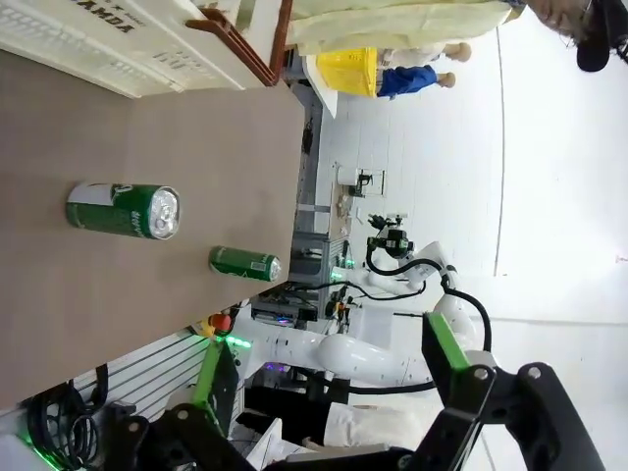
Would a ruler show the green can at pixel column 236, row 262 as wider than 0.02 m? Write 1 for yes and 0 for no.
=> 1
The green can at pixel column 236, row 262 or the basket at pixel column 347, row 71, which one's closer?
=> green can
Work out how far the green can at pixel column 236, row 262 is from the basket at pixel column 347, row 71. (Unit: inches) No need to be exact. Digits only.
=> 38
